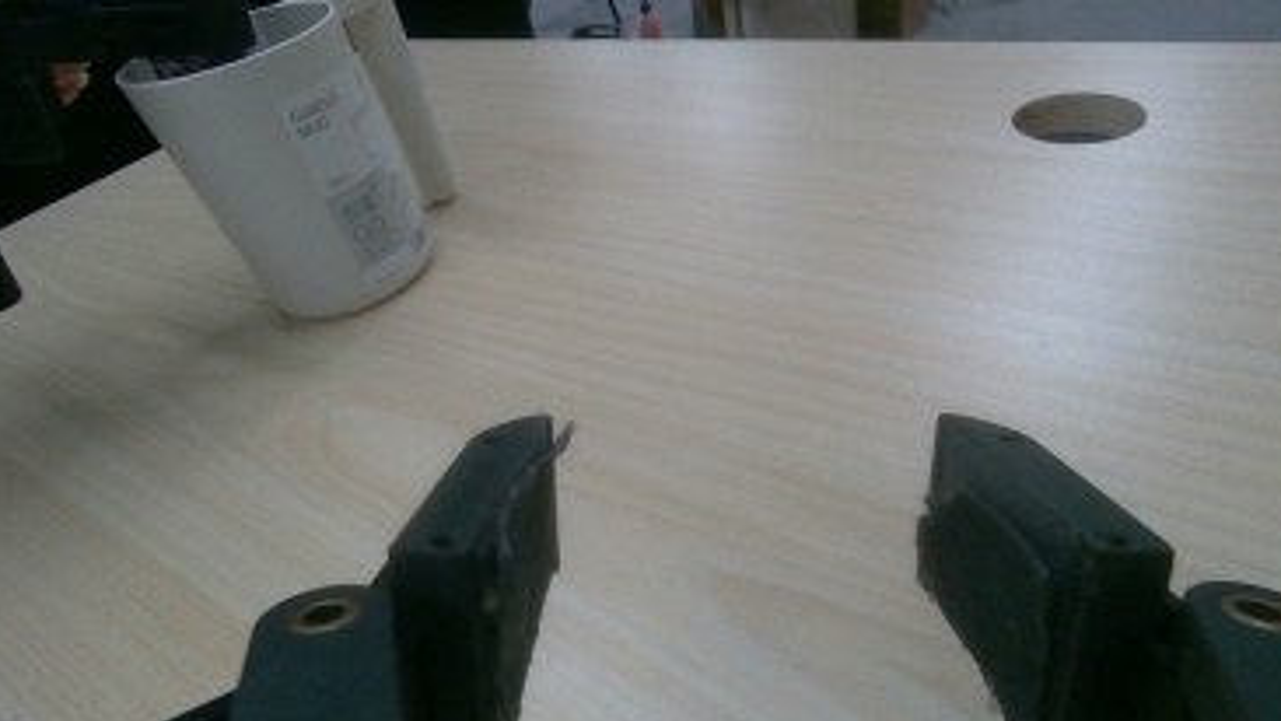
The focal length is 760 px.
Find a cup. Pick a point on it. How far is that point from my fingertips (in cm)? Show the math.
Where the fingertips would meet: pixel (734, 464), depth ~ 11.2 cm
Cup: pixel (309, 166), depth ~ 26.3 cm
Forward = object depth - fingertip depth = 26.3 - 11.2 = 15.1 cm
Right of the fingertips ~ -13.5 cm
Down from the fingertips ~ -9.5 cm
Distance = sqrt(forward**2 + right**2 + down**2) = sqrt(15.1**2 + (-13.5)**2 + (-9.5)**2) = 22.4 cm
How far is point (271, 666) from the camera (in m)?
0.06
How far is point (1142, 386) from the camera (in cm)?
20.2
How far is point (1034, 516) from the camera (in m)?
0.08
